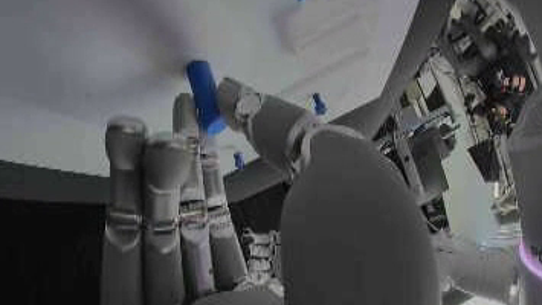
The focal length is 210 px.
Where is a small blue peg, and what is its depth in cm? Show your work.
Location: (202, 95)
Edges: (196, 59), (214, 135)
Apparent size = √((214 − 196)² + (135 − 59)²) = 78 px
Actual size ≈ 4.5 cm
Depth = focal length × actual size ÷ apparent size = 210 × 4.5 ÷ 78 = 12.1 cm
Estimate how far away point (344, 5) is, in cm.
12.7
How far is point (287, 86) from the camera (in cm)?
20.7
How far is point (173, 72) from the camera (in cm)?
13.8
